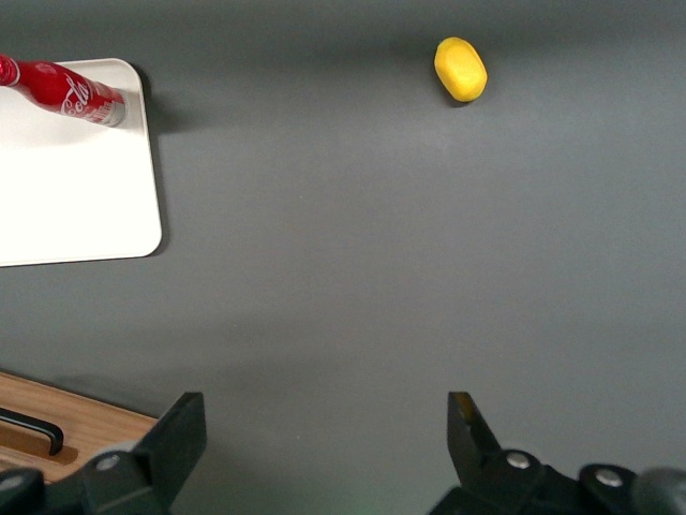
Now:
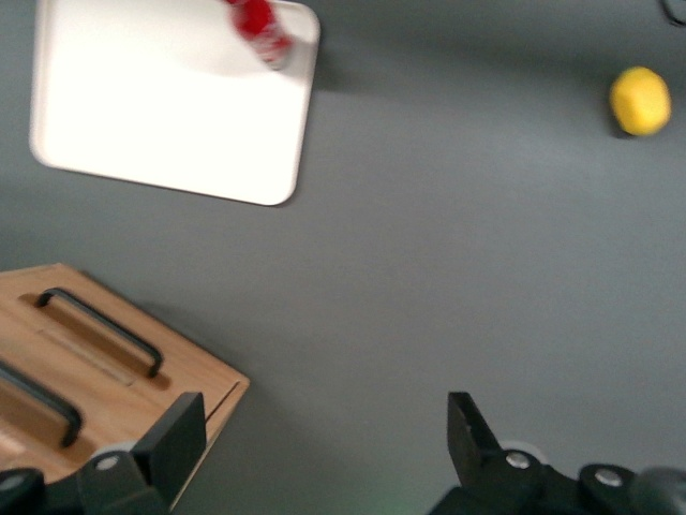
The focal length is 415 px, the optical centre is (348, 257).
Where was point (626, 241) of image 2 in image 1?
[492, 203]
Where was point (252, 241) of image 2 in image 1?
[139, 294]
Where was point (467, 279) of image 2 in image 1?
[353, 277]
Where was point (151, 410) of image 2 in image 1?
hidden
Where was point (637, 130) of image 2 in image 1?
[466, 96]
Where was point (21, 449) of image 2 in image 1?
out of view
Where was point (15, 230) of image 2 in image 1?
out of view
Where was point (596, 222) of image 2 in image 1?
[458, 192]
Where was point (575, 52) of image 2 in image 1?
[390, 37]
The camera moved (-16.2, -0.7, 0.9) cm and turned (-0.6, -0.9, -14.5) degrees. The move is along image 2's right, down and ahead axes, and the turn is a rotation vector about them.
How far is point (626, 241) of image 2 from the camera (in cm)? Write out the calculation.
In image 1: (492, 203)
Lens distortion: small
With the camera's turn undone = (492, 203) rotated by (0.6, 0.9, 14.5) degrees = (509, 237)
Parallax in x = 509 - 626 = -117 px
Pixels from centre = 509 - 348 = 161 px
Depth = (focal length × move right - pixels from centre × move ahead) / parallax = (415 × (-16.2) - 161 × 0.9) / (-117) = (-6723 - 144.9) / (-117) = -6867.9 / (-117) = 58.7 cm
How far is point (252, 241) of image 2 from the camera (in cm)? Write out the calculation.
In image 1: (139, 294)
Lens distortion: small
With the camera's turn undone = (139, 294) rotated by (0.6, 0.9, 14.5) degrees = (145, 237)
Parallax in x = 145 - 252 = -107 px
Pixels from centre = 145 - 348 = -203 px
Depth = (focal length × move right - pixels from centre × move ahead) / parallax = (415 × (-16.2) - (-203) × 0.9) / (-107) = (-6723 - (-182.7)) / (-107) = -6540.3 / (-107) = 61.1 cm
